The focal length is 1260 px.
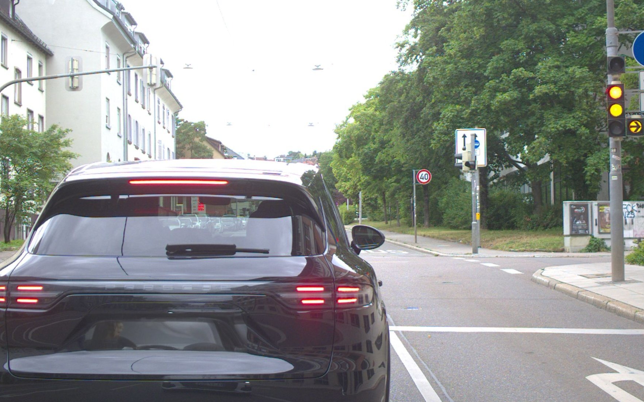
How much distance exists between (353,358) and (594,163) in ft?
129

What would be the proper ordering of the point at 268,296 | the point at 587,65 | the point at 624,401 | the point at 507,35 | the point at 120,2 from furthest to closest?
the point at 120,2, the point at 507,35, the point at 587,65, the point at 624,401, the point at 268,296

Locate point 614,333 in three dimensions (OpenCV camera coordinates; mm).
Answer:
(3253, 1470, 14017)

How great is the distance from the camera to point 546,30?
41380 mm

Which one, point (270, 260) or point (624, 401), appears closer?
point (270, 260)

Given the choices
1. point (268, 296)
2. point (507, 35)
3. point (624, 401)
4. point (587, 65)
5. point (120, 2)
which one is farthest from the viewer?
point (120, 2)

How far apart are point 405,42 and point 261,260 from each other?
5839 cm

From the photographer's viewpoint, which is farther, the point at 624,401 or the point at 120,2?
the point at 120,2

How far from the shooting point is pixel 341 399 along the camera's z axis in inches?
211

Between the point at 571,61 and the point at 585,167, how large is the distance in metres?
4.28

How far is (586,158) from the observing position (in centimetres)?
4218

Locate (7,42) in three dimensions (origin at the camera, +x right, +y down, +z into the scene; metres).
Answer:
(-14.33, -7.17, 57.24)

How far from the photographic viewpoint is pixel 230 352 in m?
5.32

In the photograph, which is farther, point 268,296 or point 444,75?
point 444,75

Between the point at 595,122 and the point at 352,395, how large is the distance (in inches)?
1419

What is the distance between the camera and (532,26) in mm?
41863

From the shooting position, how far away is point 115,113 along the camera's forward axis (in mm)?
69449

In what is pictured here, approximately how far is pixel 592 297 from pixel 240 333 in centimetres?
1336

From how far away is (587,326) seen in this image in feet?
48.5

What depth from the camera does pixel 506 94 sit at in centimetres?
4189

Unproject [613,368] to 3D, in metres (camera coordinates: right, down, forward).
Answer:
(2.57, 1.47, 11.09)

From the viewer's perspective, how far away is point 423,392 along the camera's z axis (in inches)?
377

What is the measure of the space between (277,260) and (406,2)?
49477 millimetres
